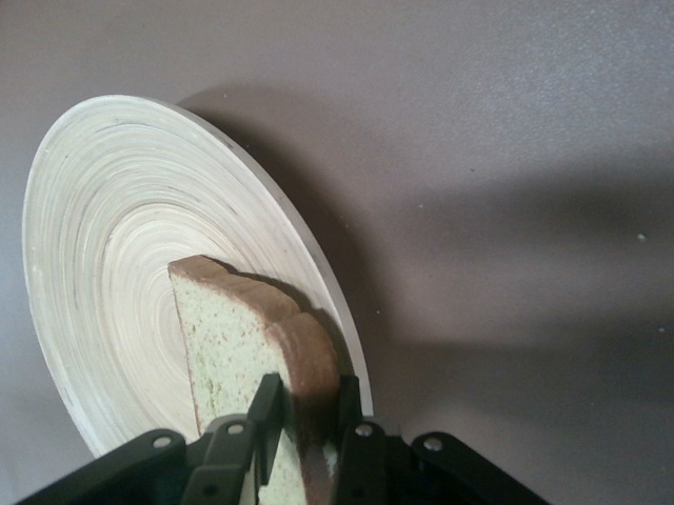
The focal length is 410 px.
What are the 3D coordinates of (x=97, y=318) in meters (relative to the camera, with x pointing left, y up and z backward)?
(0.190, -0.050, -0.317)

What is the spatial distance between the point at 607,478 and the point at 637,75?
0.15 meters

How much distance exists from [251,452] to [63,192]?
0.25 m

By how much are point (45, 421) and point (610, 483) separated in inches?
22.25

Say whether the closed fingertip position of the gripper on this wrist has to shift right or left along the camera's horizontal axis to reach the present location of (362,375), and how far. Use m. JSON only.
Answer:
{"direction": "right", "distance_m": 0.020}

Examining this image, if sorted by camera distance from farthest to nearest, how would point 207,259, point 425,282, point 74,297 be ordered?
point 74,297
point 207,259
point 425,282

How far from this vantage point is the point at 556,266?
158mm

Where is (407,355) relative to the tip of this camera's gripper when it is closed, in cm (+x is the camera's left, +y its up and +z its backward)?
(-4.4, 1.0, -3.8)

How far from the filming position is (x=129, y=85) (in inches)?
10.39

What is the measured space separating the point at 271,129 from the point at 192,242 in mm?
85

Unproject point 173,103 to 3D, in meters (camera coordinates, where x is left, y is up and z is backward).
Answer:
(0.101, 0.092, -0.247)

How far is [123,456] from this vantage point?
105 millimetres

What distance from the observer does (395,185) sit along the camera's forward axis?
0.18 m

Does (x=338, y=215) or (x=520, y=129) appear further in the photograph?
(x=338, y=215)

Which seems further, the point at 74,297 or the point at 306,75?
the point at 74,297

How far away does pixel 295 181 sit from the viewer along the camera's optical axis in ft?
0.70

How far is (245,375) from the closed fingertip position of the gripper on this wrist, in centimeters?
3.2

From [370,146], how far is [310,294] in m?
0.07

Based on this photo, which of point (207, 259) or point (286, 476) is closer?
point (286, 476)

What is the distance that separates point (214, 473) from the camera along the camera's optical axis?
93 mm

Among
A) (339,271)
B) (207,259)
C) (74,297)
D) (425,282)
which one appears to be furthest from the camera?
(74,297)

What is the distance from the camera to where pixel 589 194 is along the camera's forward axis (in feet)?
0.48

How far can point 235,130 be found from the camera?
8.91 inches

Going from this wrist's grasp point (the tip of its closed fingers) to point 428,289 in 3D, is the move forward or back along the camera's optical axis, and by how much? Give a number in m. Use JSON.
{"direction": "forward", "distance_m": 0.024}

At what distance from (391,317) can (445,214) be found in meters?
0.06

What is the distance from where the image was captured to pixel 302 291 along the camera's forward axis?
0.18m

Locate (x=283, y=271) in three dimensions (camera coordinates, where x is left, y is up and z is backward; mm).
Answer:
(26, -8, -190)
